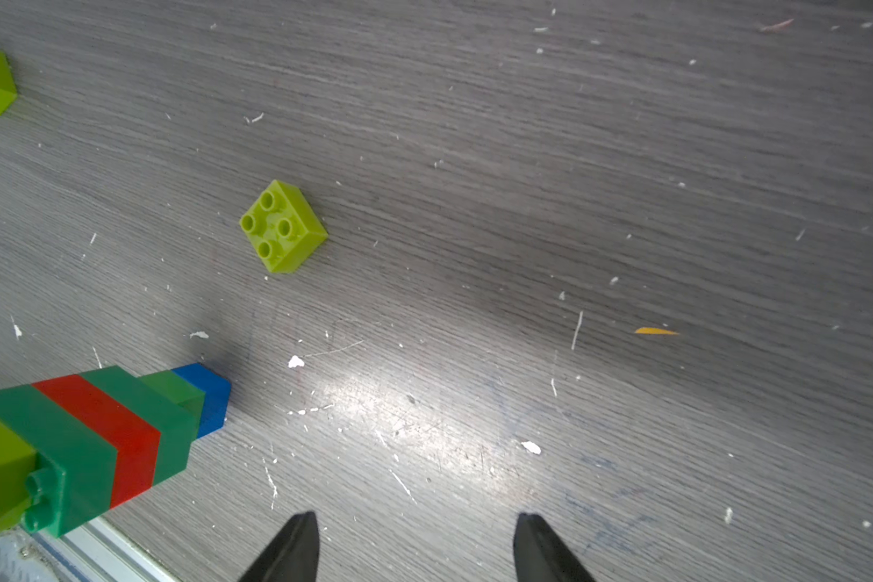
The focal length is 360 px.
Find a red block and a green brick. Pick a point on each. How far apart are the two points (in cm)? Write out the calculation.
Red block: pixel (78, 397), depth: about 17.5 cm
Green brick: pixel (167, 417), depth: about 18.9 cm
Difference across the image: about 3.6 cm
Depth difference = 18.9 - 17.5 = 1.4 cm
Distance = sqrt(difference across the image^2 + depth difference^2) = sqrt(3.6^2 + 1.4^2) = 3.9 cm
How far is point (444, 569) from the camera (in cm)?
20.0
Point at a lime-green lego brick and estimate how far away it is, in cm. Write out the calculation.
Pixel: (282, 227)
Opposite edges: (253, 246), (310, 208)
Size in the image = sqrt((310 - 253)^2 + (246 - 208)^2) = 69 px
Actual size: about 3.5 cm
Distance from the camera = focal length * actual size / size in the image = 360 * 3.5 / 69 = 18.3 cm
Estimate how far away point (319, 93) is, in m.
0.193
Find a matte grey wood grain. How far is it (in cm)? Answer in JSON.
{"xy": [519, 153], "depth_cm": 16.3}
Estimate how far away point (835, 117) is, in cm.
12.7
